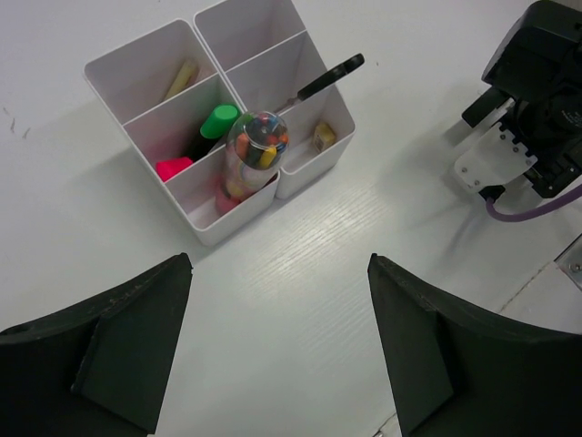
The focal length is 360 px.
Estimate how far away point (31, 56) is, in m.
0.412
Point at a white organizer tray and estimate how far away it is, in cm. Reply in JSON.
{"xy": [245, 36], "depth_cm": 35.5}
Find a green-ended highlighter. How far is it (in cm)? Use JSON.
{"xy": [223, 117], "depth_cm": 30.4}
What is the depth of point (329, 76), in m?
0.289
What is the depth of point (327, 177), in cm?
41.4
